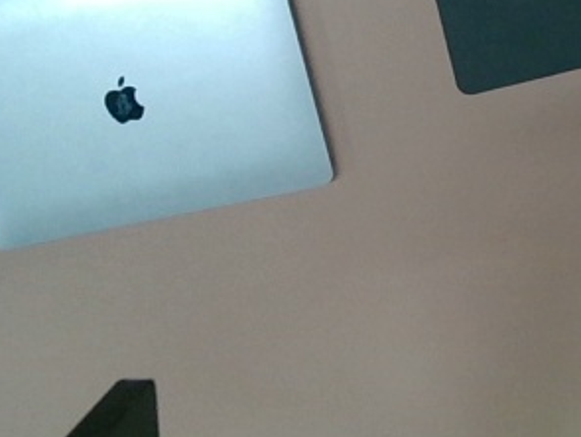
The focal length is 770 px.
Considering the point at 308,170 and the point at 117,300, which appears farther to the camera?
the point at 117,300

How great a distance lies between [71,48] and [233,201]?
0.176 m

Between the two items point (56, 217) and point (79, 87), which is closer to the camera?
point (79, 87)

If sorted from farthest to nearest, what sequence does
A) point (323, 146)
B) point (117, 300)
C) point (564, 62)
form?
point (117, 300)
point (323, 146)
point (564, 62)

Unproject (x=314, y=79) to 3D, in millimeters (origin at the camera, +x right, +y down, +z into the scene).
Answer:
(20, -112, 613)

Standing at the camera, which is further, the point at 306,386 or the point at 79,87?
the point at 306,386

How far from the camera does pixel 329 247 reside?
0.664 metres

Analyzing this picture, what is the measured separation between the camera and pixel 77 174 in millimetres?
672

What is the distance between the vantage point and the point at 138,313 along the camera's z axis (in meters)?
0.720

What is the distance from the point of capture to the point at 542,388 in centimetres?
67.8

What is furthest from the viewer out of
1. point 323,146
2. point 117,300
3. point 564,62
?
point 117,300

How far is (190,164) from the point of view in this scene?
65.1cm

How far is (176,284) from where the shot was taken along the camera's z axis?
27.66 inches

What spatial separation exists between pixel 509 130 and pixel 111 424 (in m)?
0.510

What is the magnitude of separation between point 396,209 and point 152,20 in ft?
0.811

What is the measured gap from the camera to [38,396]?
0.770 m

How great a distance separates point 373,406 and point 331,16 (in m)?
0.354

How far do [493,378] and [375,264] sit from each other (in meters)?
0.152

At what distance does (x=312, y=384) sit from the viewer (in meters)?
0.717

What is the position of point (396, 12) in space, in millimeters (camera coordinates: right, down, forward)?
(82, -160, 580)

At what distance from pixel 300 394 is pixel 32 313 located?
24.8 cm

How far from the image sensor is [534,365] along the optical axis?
2.200ft

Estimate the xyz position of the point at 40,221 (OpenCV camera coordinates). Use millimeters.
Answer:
(-207, 0, 696)
